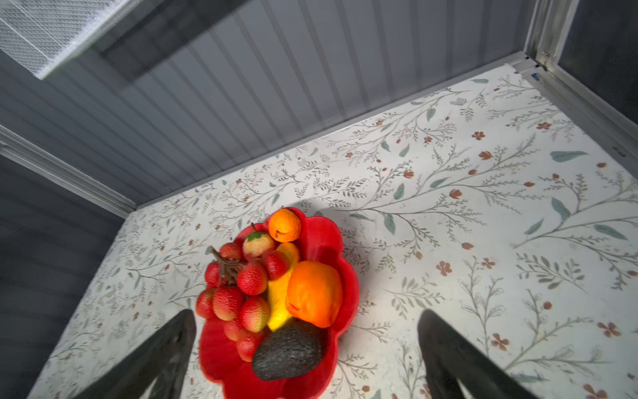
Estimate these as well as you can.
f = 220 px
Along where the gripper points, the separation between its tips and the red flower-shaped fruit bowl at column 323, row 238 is 8.6 inches.
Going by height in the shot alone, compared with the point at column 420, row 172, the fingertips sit lower.
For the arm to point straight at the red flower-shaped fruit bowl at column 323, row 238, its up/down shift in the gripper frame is 4.9 inches down.
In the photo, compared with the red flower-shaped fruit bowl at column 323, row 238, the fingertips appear lower.
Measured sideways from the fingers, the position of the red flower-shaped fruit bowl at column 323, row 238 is 1.1 inches to the right.
